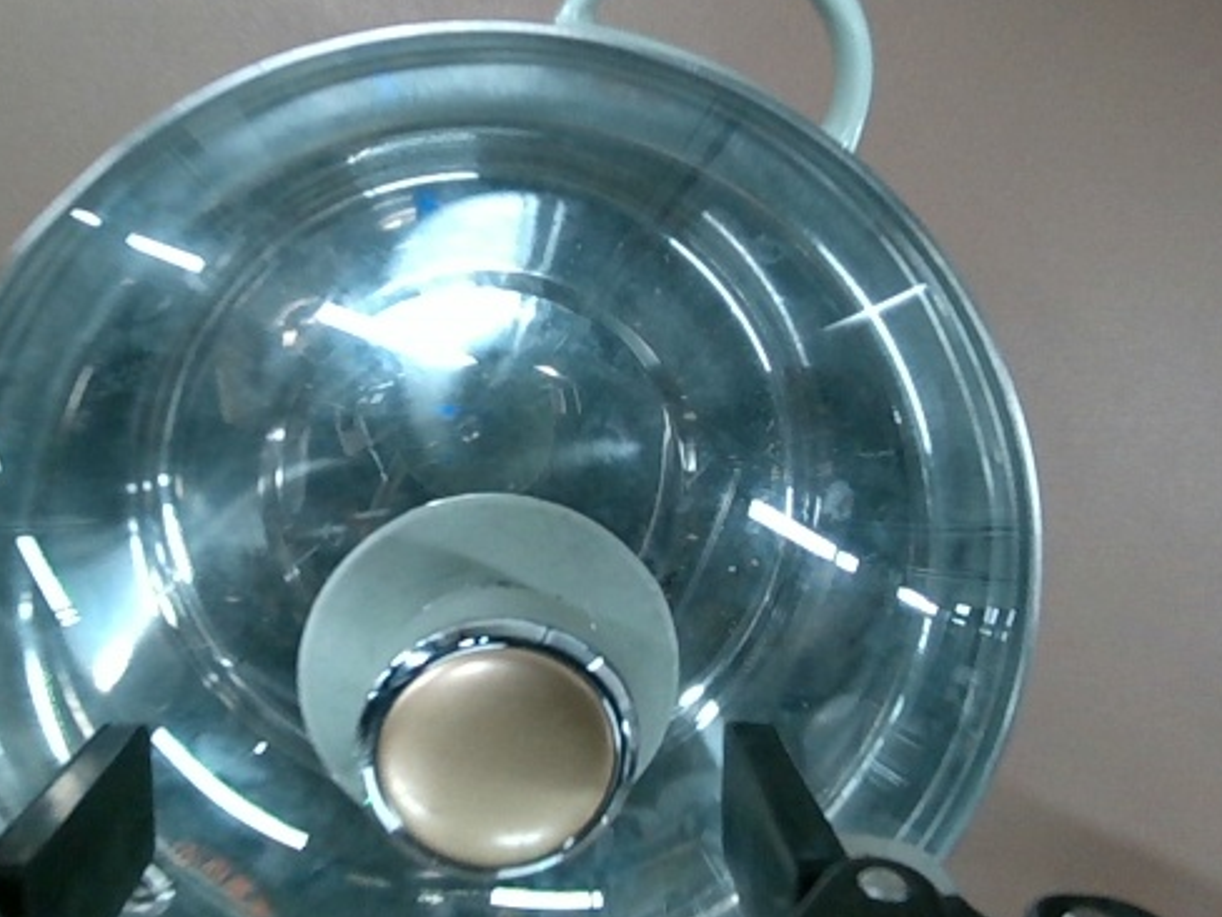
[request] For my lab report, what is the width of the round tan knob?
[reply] roughly 0.037 meters
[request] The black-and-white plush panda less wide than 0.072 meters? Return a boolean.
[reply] not visible
